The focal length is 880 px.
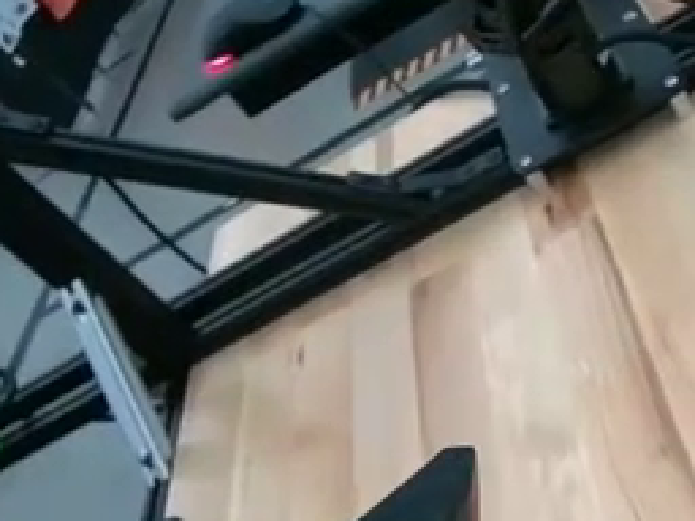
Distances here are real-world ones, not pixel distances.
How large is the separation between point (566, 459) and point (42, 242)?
0.384 m

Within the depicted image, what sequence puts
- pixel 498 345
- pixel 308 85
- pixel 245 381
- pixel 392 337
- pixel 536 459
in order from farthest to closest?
1. pixel 308 85
2. pixel 245 381
3. pixel 392 337
4. pixel 498 345
5. pixel 536 459

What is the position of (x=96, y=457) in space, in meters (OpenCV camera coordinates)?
(-0.184, 0.150, 0.702)

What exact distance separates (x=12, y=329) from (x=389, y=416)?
2865mm

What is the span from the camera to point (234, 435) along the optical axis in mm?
610

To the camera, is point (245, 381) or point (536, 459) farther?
point (245, 381)

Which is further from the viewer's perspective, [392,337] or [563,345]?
[392,337]

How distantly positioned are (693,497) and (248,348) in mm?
388

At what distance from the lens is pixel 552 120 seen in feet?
1.940

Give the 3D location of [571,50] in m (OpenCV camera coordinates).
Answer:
(0.143, -0.133, 0.554)

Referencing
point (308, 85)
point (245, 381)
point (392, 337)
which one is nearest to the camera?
point (392, 337)

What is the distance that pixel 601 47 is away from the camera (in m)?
0.568

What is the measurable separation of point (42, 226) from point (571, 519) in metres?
0.401

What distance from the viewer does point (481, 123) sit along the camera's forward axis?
654 mm

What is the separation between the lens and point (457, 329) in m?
0.543

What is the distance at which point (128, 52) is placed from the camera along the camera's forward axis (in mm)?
4485

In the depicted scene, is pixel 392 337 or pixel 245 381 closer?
pixel 392 337

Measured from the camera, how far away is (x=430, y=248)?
24.61 inches

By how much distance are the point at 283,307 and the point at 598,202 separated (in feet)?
0.827

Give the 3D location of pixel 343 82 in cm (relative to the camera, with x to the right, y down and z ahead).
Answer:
(0.2, -17.6, 91.2)

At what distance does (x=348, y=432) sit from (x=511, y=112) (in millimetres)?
254

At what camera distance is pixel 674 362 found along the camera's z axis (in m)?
0.420

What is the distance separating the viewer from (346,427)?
0.543 meters
